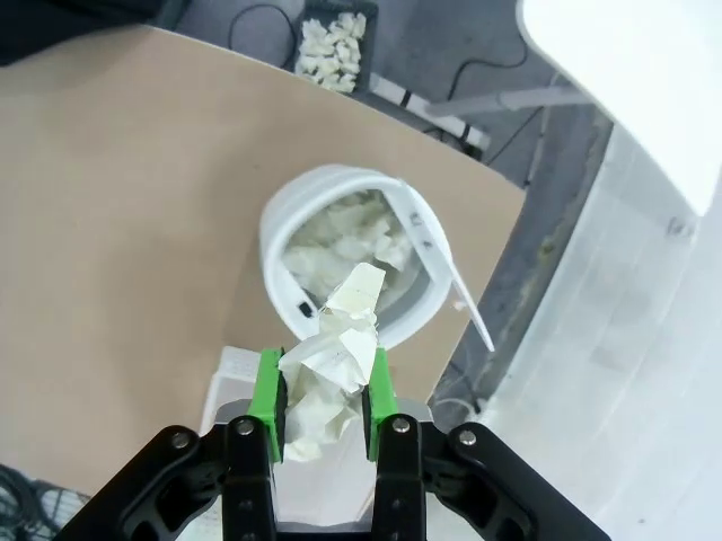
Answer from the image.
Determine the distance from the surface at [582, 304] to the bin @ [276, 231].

Straight line: 144.6 centimeters.

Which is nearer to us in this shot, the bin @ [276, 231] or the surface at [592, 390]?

The bin @ [276, 231], it seems.

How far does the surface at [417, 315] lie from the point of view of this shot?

About 32.1 centimeters.

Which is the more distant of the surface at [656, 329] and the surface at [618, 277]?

It would be the surface at [618, 277].

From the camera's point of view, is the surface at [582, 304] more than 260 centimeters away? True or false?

false

